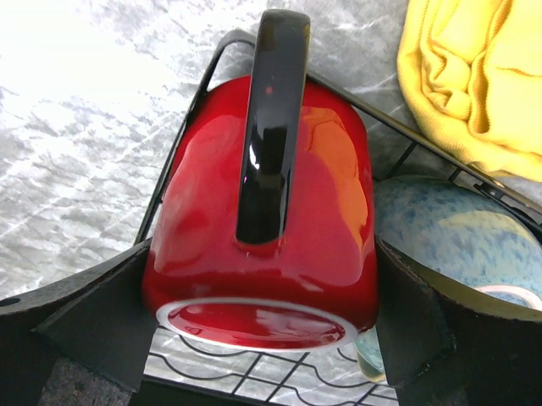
Does hugging the right side of the frame give more or less clearance from the yellow cloth seen at (469, 58) than hugging the left side?
A: more
B: less
B
After mirroring the image left-to-right, is the yellow cloth seen at (469, 58) on the left or right side?
A: left
B: right
A
